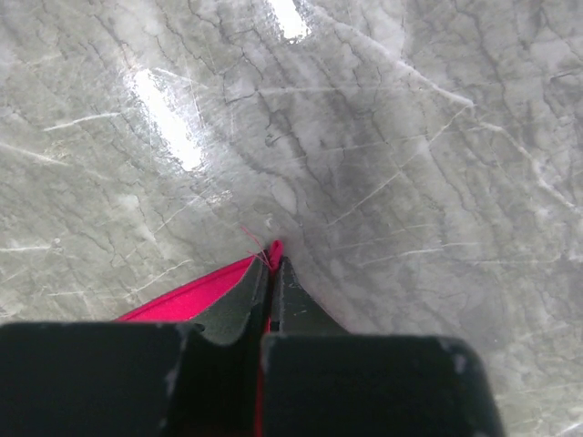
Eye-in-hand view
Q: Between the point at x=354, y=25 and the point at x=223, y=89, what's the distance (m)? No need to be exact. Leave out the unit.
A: 0.05
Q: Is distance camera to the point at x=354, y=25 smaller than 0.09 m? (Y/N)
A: N
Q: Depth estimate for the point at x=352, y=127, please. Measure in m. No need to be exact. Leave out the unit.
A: 0.13
